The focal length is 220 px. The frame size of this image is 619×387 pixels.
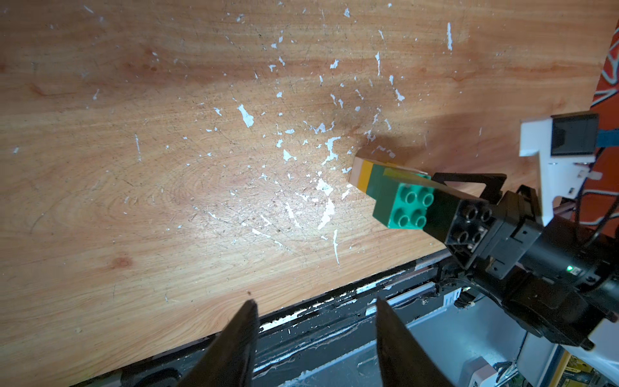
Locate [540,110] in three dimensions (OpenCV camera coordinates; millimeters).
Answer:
(375, -120, 358)

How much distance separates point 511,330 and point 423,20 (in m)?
0.758

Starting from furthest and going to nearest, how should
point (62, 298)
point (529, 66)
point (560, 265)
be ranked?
1. point (529, 66)
2. point (560, 265)
3. point (62, 298)

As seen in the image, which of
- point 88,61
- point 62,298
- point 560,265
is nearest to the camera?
point 88,61

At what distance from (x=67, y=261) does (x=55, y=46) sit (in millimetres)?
161

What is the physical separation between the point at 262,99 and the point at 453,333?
578 mm

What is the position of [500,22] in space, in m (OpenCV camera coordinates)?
(0.241, -0.199, 0.279)

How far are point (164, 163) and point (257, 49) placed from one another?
0.126 metres

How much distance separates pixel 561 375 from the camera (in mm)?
586

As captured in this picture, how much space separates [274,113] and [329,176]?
90 millimetres

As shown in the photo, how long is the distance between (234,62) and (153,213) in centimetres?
14.9

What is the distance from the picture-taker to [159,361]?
0.250 metres

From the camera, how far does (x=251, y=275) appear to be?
25.7 cm

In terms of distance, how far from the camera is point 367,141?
0.260 metres

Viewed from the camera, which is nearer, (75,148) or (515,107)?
(75,148)

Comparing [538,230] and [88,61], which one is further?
[538,230]

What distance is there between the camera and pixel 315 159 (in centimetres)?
24.3

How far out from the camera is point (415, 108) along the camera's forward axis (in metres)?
0.270

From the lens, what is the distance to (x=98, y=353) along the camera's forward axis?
22.1 centimetres

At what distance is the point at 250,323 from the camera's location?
8.6cm

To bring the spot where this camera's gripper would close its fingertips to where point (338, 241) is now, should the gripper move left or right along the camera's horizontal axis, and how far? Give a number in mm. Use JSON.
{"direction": "right", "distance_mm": 33}

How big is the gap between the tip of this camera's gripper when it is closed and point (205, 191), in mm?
165

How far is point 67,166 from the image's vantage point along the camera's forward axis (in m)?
0.172

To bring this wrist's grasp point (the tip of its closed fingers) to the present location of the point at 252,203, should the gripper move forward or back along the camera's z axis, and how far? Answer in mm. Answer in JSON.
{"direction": "forward", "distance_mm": 137}

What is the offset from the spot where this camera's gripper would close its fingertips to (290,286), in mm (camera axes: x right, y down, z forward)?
(-29, 69, 186)

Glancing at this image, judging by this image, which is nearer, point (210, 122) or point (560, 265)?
point (210, 122)

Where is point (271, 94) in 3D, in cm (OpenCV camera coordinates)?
(-4.0, -8.4, 20.8)
